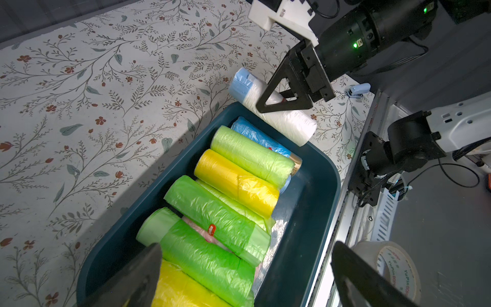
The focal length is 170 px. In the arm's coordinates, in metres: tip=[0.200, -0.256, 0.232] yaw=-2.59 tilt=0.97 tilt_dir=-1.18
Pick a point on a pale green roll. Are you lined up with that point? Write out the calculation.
Pale green roll: at (265, 223)
Where the gripper would land if it went straight down: (219, 250)
Error right in the image ≈ 0.068 m
Error up in the image ≈ 0.034 m
Image right, in the arm's axes = (cos(yaw), sin(yaw)) = (cos(-2.59), sin(-2.59)) = (-0.852, -0.524)
Image up, in the arm's axes = (-sin(yaw), cos(yaw)) = (0.524, -0.852)
Move = error right × image right + error up × image up = 0.068 × (-0.852, -0.524) + 0.034 × (0.524, -0.852) = (-0.040, -0.065) m
New position = tip + move = (0.200, -0.256) + (-0.040, -0.065) = (0.160, -0.321) m
Length of the move = √((-0.040)² + (-0.065)²) = 0.076 m
Lined up (within 0.02 m)? 0.076 ≥ 0.02, so no
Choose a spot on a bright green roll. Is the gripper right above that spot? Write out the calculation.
Bright green roll: at (263, 162)
Where the gripper would land if it went straight down: (219, 250)
Error right in the image ≈ 0.058 m
Error up in the image ≈ 0.112 m
Image right, in the arm's axes = (cos(yaw), sin(yaw)) = (cos(-2.59), sin(-2.59)) = (-0.852, -0.524)
Image up, in the arm's axes = (-sin(yaw), cos(yaw)) = (0.524, -0.852)
Move = error right × image right + error up × image up = 0.058 × (-0.852, -0.524) + 0.112 × (0.524, -0.852) = (0.009, -0.126) m
New position = tip + move = (0.200, -0.256) + (0.009, -0.126) = (0.209, -0.382) m
Length of the move = √(0.009² + (-0.126)²) = 0.126 m
Lined up (within 0.02 m)? 0.126 ≥ 0.02, so no
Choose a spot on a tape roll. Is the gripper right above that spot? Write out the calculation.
Tape roll: at (387, 258)
Where the gripper would land if it went straight down: (219, 250)
Error right in the image ≈ 0.336 m
Error up in the image ≈ -0.014 m
Image right, in the arm's axes = (cos(yaw), sin(yaw)) = (cos(-2.59), sin(-2.59)) = (-0.852, -0.524)
Image up, in the arm's axes = (-sin(yaw), cos(yaw)) = (0.524, -0.852)
Move = error right × image right + error up × image up = 0.336 × (-0.852, -0.524) + (-0.014) × (0.524, -0.852) = (-0.294, -0.164) m
New position = tip + move = (0.200, -0.256) + (-0.294, -0.164) = (-0.094, -0.420) m
Length of the move = √((-0.294)² + (-0.164)²) = 0.337 m
Lined up (within 0.02 m)? 0.337 ≥ 0.02, so no
